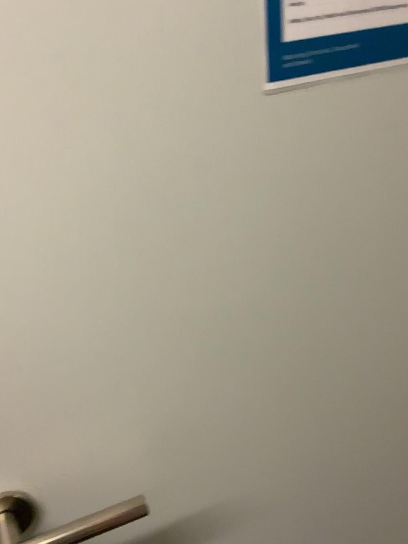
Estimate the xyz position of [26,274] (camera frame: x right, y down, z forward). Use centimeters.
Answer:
(-14, 0, 51)

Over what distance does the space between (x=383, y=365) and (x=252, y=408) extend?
170 millimetres

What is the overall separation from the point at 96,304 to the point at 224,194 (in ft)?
0.47

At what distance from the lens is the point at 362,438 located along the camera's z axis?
0.77 meters

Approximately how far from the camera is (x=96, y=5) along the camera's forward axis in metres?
0.45

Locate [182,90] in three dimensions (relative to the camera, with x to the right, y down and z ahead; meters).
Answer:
(-0.02, -0.14, 0.51)

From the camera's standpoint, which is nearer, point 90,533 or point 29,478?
point 29,478

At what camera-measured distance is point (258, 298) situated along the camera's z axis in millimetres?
623

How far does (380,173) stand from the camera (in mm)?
624

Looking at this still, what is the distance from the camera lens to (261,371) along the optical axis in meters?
0.66

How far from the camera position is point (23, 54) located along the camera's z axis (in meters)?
0.45

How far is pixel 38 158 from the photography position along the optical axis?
1.57 ft

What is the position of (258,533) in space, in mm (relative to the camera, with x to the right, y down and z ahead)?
(63, 302, 754)

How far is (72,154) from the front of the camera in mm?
489

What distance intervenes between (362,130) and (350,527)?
1.69ft

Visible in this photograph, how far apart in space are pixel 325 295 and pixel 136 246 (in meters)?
0.22

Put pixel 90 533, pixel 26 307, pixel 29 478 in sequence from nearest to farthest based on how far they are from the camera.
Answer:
1. pixel 26 307
2. pixel 29 478
3. pixel 90 533

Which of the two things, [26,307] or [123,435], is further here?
[123,435]

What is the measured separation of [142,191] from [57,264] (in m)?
0.09

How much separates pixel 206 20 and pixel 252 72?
6cm

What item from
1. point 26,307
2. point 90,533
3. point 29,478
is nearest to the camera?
point 26,307

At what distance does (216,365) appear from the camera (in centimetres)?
63

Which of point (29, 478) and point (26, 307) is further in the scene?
point (29, 478)
